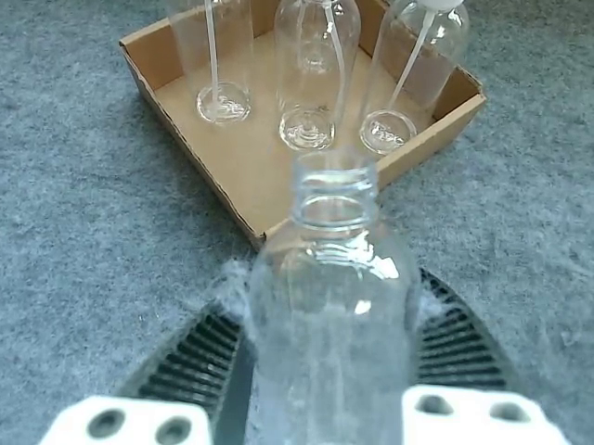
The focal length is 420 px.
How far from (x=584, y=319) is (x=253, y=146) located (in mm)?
213

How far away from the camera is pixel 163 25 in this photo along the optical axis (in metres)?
0.25

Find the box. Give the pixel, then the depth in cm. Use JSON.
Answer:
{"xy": [186, 149], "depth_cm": 24.1}

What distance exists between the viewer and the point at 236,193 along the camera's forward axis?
9.92 inches

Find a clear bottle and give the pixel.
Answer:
[329, 307]

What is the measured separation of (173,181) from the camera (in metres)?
0.26

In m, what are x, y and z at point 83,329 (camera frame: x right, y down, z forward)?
(-0.109, 0.056, 0.216)

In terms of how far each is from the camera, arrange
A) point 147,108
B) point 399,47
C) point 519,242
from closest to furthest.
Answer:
point 399,47
point 519,242
point 147,108

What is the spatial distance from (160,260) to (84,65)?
15.8cm

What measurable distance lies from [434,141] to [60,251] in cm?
21.8

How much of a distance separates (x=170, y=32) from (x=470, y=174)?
0.20m

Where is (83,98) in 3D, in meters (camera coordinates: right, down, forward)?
(-0.141, -0.081, 0.278)

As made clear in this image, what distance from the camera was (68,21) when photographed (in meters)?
0.31

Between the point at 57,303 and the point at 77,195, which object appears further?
the point at 77,195

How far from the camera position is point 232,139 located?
268mm

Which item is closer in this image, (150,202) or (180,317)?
(180,317)

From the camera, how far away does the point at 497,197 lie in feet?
0.85

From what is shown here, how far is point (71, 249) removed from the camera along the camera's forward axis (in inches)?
9.19

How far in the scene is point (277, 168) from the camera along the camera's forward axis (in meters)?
0.26
